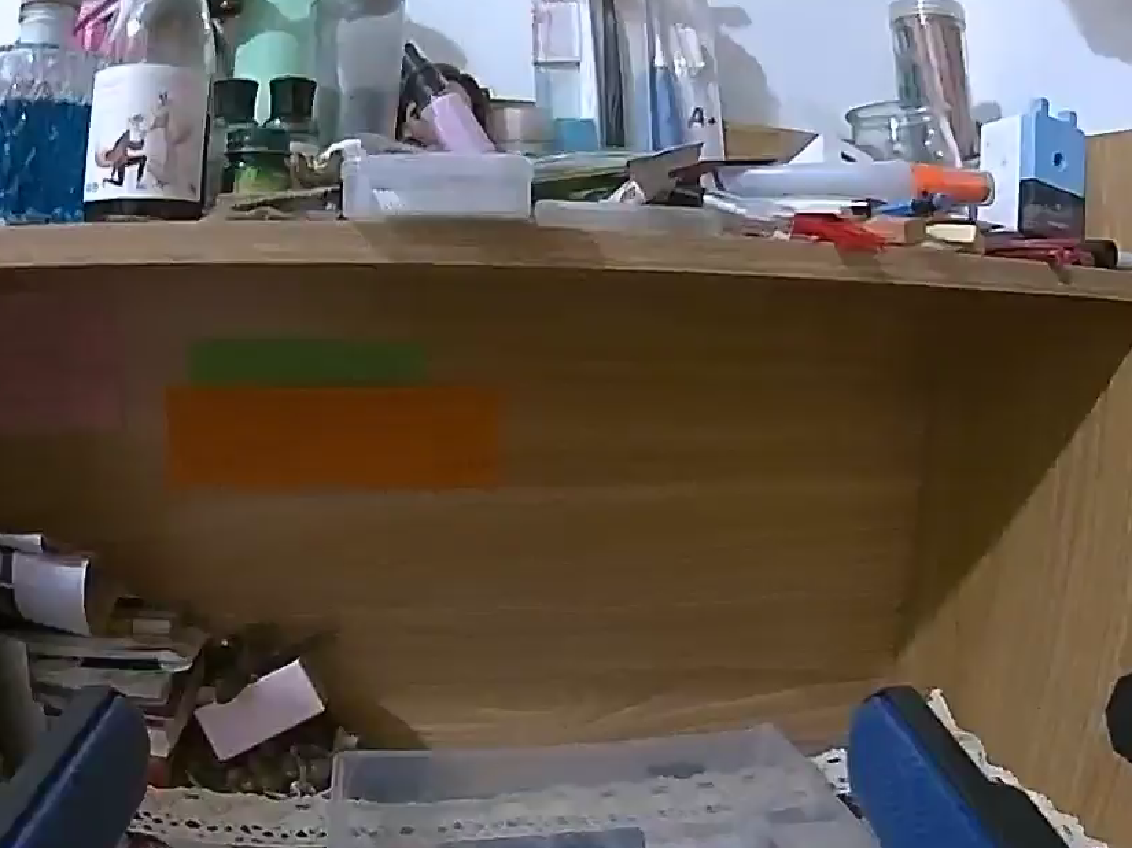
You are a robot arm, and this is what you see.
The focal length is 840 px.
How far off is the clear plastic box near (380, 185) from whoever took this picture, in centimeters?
It's roughly 26.6cm from the lens.

